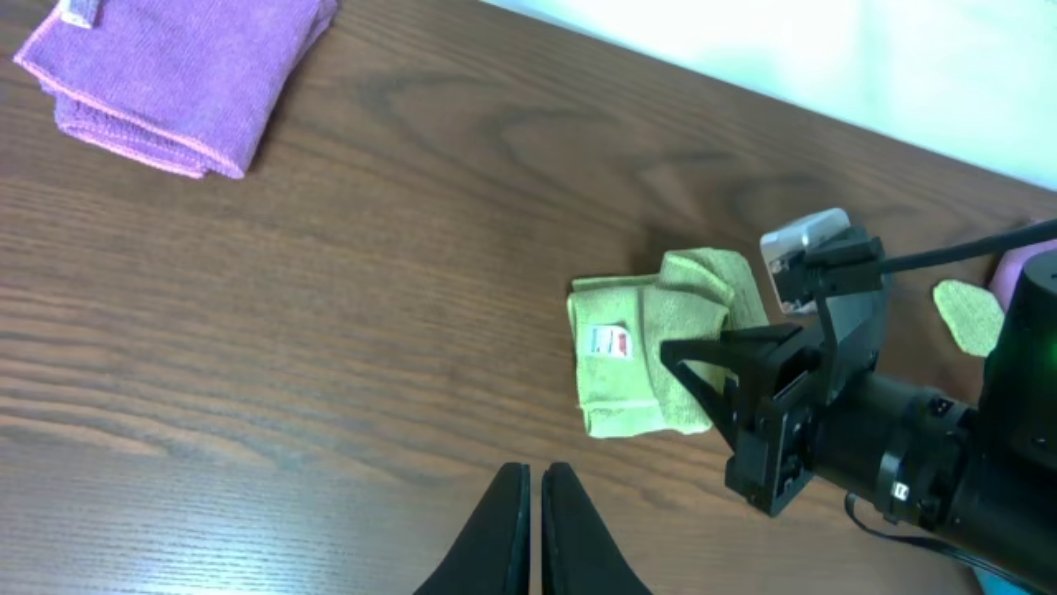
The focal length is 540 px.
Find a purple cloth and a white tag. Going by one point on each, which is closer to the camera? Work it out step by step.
Purple cloth: pixel (162, 80), depth ≈ 29.9 cm
White tag: pixel (606, 337), depth ≈ 36.5 cm
Compare the depths: 29.9 < 36.5
Closer: purple cloth
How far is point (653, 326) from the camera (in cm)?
36.1
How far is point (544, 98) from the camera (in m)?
0.412
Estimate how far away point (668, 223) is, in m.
0.425
